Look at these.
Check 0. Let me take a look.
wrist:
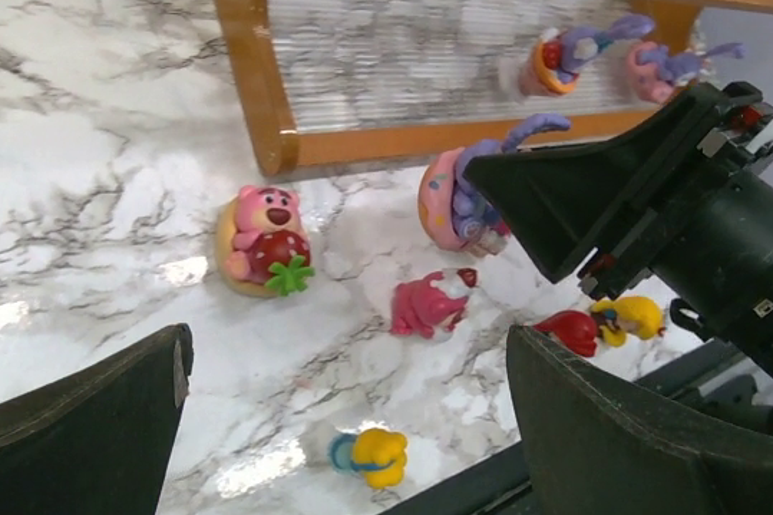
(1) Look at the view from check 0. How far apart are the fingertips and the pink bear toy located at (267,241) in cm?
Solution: 15.5 cm.
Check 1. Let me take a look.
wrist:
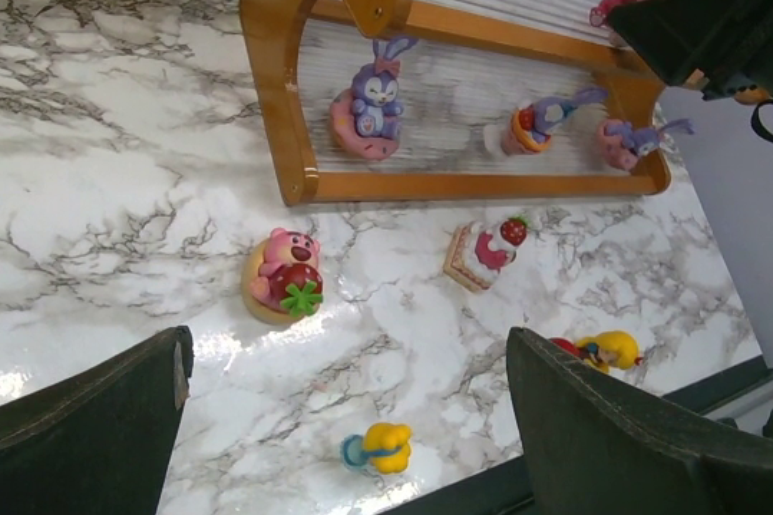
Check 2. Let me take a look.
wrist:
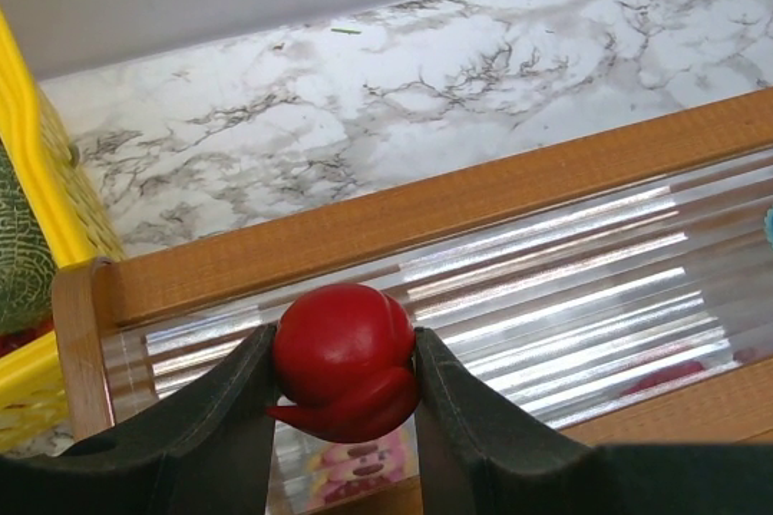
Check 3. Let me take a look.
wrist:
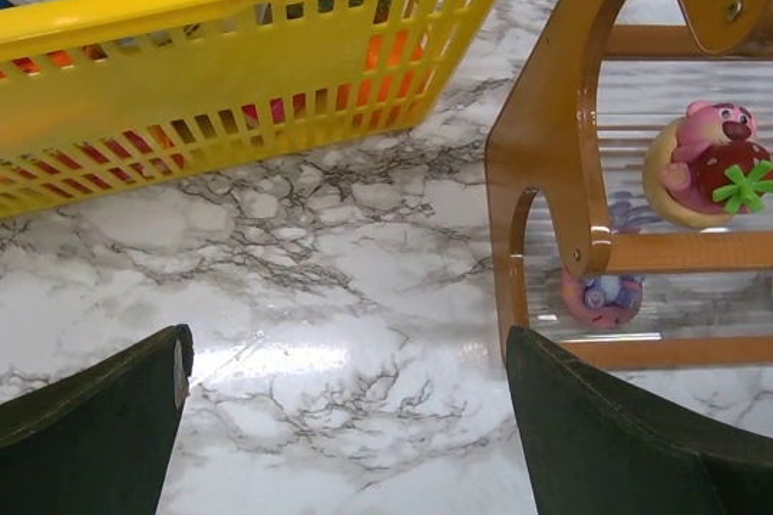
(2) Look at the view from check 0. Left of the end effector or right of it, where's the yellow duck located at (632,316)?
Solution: Right.
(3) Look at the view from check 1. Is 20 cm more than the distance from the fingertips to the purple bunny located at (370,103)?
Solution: No.
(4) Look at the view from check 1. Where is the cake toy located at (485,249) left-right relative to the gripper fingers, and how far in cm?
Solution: 9.8 cm right.
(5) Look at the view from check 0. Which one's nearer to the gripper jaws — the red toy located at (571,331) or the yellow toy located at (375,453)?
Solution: The yellow toy.
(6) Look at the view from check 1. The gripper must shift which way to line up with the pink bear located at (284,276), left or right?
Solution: Left.
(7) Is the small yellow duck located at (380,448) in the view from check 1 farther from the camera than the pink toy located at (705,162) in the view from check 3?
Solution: Yes.
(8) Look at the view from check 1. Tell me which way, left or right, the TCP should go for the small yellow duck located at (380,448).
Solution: Right.
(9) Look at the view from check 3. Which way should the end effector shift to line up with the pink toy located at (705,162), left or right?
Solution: Right.
